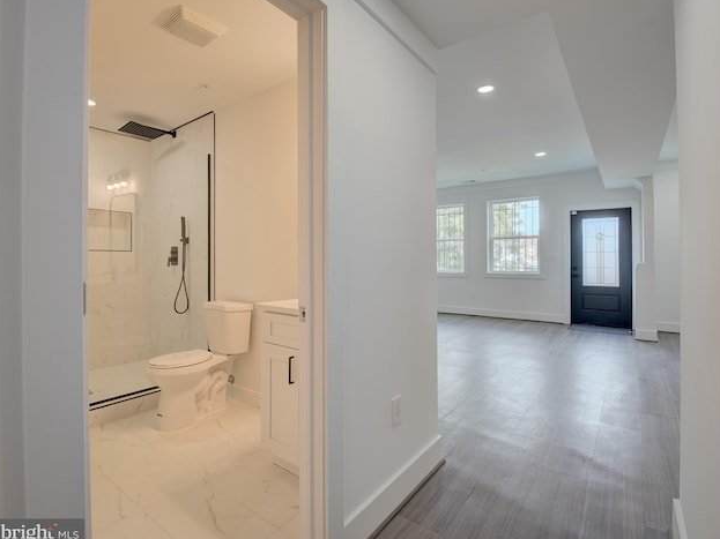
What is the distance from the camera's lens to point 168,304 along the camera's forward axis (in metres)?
3.59

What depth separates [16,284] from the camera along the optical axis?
623 mm

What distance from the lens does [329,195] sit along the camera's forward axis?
1334 millimetres

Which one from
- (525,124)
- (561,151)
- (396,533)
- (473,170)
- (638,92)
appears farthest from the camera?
(473,170)

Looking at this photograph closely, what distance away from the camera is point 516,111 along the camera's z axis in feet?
12.1

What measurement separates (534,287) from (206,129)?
237 inches

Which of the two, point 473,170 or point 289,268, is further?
point 473,170

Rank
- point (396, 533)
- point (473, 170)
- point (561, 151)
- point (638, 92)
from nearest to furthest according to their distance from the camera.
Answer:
point (396, 533)
point (638, 92)
point (561, 151)
point (473, 170)

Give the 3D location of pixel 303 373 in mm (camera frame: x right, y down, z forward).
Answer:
(-213, 392, 1364)

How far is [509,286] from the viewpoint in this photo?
705 cm

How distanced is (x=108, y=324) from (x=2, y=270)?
355 cm

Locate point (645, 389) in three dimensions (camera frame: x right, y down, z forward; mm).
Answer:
(2575, 1084, 3228)

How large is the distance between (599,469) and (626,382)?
6.15ft

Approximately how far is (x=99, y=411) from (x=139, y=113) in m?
2.54

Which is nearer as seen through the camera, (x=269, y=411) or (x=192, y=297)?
(x=269, y=411)

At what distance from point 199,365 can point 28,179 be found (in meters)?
2.20

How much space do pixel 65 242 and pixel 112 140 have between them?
145 inches

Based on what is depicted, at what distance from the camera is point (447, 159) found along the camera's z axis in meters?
5.54

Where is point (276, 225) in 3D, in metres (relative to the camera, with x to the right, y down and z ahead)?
(-0.64, -0.34, 2.80)

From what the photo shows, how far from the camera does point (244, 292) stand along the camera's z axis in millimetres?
3047

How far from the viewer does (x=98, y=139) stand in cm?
348

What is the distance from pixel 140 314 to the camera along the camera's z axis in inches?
146

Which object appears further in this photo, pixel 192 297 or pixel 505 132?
pixel 505 132
